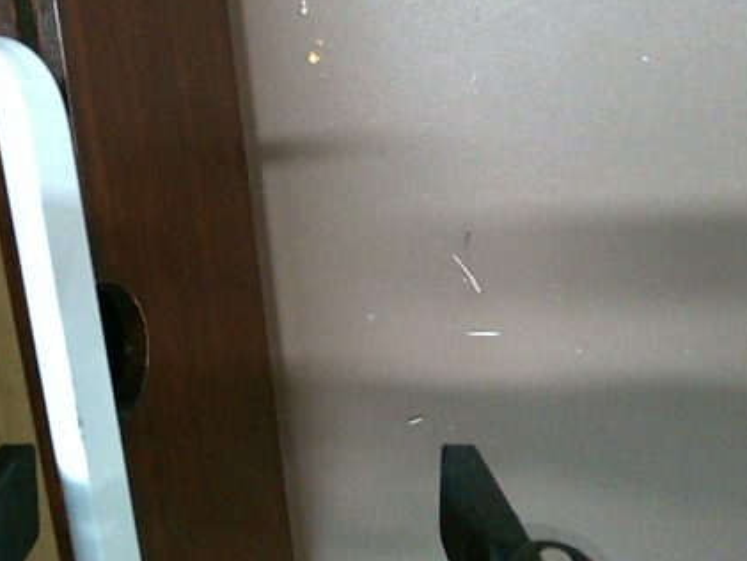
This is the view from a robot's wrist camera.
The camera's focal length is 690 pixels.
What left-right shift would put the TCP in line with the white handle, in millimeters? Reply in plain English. Maybe 35 mm to the left.
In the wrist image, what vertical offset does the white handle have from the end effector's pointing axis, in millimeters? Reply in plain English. Approximately 81 mm up.
